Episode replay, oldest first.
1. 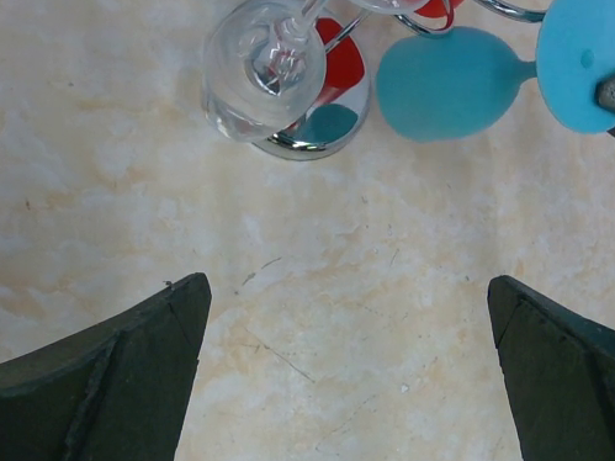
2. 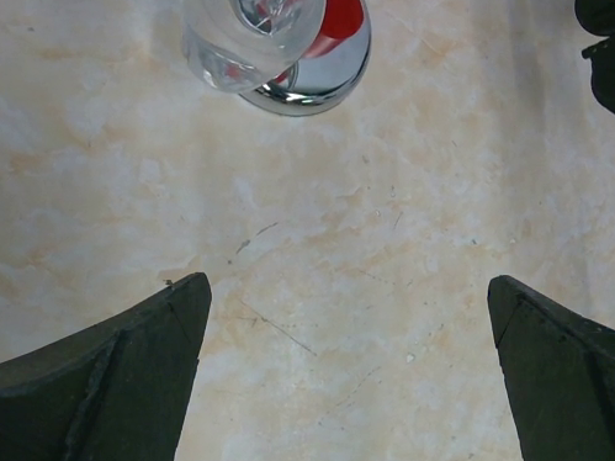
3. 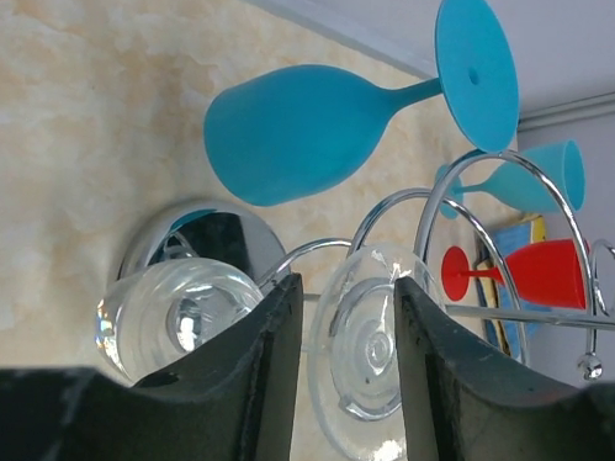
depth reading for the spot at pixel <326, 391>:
14.3 cm
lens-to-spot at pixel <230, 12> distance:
41.2 cm
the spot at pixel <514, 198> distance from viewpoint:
56.1 cm
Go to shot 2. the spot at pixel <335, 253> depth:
39.1 cm
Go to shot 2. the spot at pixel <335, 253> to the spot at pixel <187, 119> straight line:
15.1 cm
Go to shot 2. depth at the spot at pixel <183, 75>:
35.0 cm
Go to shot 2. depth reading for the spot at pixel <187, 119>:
34.9 cm
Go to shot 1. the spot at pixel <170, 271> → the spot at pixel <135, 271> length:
2.5 cm
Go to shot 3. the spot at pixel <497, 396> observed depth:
5.9 cm
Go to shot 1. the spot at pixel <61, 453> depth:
7.9 cm
